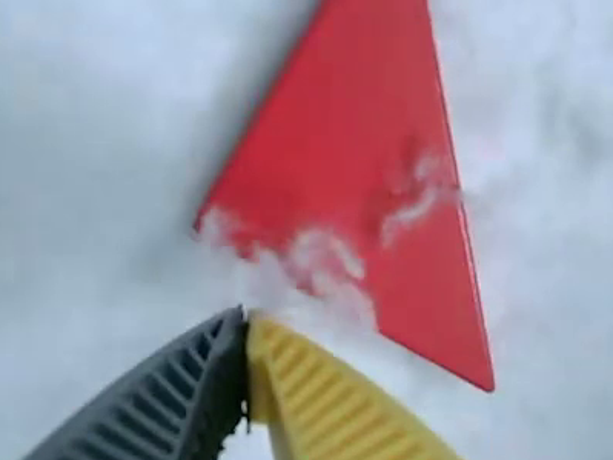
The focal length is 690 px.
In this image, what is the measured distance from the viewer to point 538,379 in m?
0.15

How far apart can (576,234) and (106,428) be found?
99mm

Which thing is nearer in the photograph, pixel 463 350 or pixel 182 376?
pixel 182 376

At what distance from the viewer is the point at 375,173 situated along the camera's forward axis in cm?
13.4

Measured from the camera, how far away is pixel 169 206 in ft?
0.45

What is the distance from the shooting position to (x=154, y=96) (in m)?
0.13

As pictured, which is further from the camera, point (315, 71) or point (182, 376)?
point (315, 71)

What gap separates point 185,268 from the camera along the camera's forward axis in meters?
0.14

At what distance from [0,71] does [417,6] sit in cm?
7.7

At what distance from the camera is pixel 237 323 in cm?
12.2

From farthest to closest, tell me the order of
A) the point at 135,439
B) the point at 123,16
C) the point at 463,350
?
the point at 463,350 > the point at 123,16 > the point at 135,439

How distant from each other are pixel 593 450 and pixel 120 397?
0.365 feet

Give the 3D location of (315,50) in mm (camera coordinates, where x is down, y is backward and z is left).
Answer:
(-33, -126, -2)

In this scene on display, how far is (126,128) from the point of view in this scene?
132 millimetres

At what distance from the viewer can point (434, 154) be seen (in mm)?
133

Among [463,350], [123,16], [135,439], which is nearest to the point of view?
[135,439]

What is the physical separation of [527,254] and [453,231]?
0.02m

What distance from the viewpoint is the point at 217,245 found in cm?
13.9

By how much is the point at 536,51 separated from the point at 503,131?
0.02 metres

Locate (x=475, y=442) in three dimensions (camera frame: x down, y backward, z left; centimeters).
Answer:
(4.7, -15.7, -3.7)

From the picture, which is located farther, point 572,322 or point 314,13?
point 572,322

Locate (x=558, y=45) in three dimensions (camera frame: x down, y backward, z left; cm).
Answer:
(-3.4, -13.1, -4.7)

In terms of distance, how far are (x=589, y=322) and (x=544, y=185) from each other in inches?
1.27
